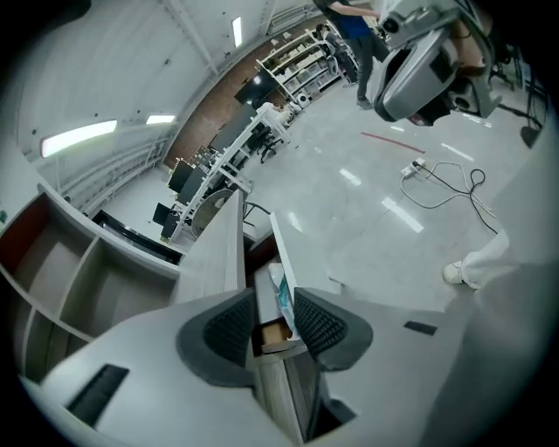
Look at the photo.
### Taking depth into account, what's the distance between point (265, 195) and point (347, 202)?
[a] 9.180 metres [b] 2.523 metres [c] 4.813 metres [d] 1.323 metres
d

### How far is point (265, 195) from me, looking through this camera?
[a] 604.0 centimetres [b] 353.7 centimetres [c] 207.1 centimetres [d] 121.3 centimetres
c

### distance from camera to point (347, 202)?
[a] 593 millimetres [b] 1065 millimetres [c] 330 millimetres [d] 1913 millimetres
b

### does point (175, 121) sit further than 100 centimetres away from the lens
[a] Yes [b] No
a

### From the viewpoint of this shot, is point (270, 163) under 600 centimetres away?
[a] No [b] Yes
b

